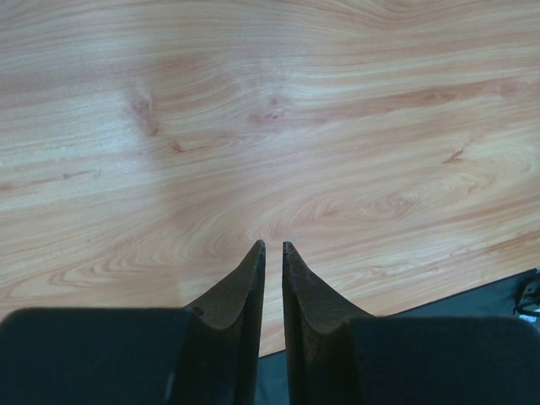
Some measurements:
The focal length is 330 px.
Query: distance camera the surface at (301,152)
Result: I'd say 268 mm.
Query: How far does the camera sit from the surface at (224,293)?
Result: The surface at (224,293) sits about 88 mm away.
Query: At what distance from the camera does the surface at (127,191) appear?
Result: The surface at (127,191) sits about 241 mm away.
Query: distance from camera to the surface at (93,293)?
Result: Estimated at 272 mm.
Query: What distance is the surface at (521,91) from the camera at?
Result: The camera is 306 mm from the surface at (521,91).
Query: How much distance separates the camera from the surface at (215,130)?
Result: Around 239 mm.
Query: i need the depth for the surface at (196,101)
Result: Around 226 mm.
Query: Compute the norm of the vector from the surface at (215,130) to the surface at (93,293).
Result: Approximately 170 mm.
